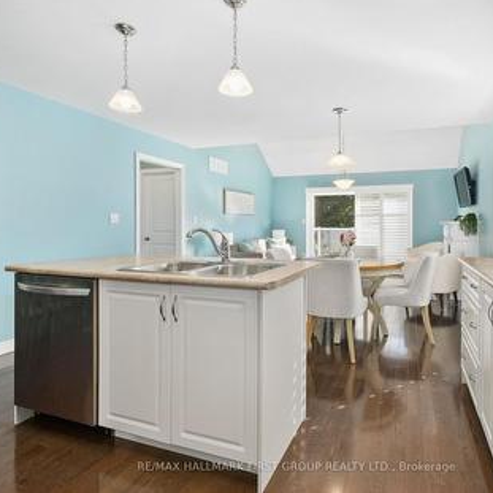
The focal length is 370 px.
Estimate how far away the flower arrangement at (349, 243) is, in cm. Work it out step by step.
Endpoints: (347, 230), (351, 255)
Actual span: about 29.4 cm
Span in pixels = sqrt((351 - 347)^2 + (255 - 230)^2) = 25 px
Depth = focal length * actual span / span in pixels = 370 * 29.4 / 25 = 435.1 cm
